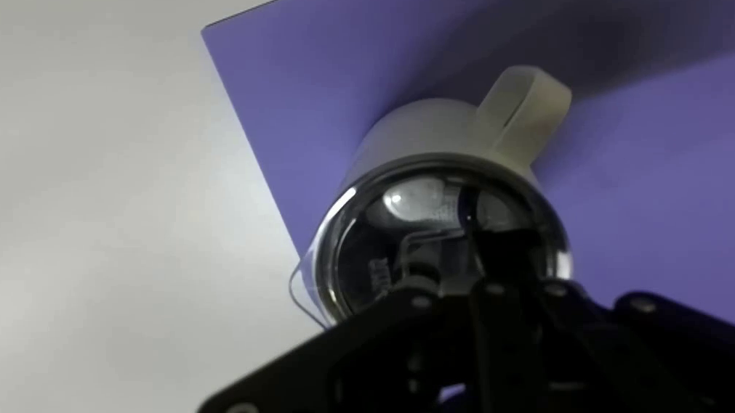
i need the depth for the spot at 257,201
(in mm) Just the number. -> 288
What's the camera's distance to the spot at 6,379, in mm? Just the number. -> 355
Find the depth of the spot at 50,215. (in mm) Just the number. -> 305
